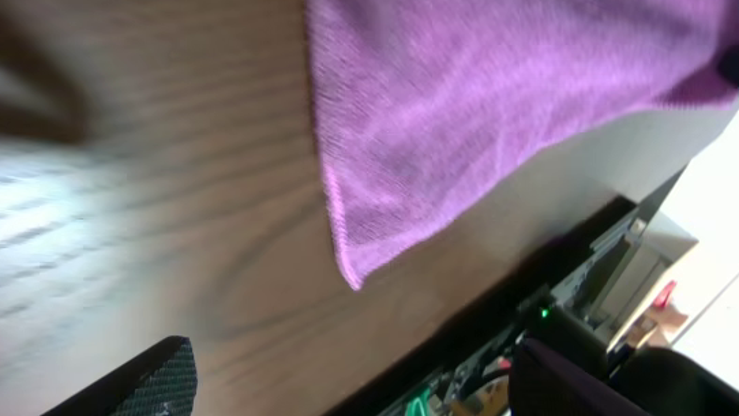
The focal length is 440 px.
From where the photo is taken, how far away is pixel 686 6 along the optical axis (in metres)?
0.244

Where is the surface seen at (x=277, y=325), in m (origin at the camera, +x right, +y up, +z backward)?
(-0.041, -0.052, -0.196)

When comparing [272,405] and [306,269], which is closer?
[306,269]

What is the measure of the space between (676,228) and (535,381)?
434.2 centimetres

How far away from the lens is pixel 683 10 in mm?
245

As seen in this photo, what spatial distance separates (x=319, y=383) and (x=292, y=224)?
0.139 m

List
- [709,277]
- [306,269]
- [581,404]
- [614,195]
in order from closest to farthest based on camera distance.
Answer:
[581,404] → [306,269] → [614,195] → [709,277]

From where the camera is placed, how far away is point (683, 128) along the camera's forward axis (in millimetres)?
500

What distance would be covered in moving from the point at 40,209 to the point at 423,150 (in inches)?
5.29

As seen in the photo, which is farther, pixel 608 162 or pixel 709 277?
pixel 709 277

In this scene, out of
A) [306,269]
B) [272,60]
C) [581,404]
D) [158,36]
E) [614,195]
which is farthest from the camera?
[614,195]

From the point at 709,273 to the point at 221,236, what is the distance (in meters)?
4.371

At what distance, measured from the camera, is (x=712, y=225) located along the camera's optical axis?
11.544 ft

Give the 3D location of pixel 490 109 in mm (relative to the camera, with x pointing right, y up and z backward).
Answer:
(54, 44, -203)

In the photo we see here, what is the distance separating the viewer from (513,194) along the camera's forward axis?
0.939 ft

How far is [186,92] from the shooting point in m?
0.109

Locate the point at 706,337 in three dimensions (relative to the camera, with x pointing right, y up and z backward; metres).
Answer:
(2.632, -1.012, -3.568)

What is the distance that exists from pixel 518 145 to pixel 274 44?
0.160 m

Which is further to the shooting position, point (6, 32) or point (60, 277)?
point (60, 277)

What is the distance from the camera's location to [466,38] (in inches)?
6.22

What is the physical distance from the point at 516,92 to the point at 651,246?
4247 mm

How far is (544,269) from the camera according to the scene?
1.339 feet

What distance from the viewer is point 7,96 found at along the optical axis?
0.278ft
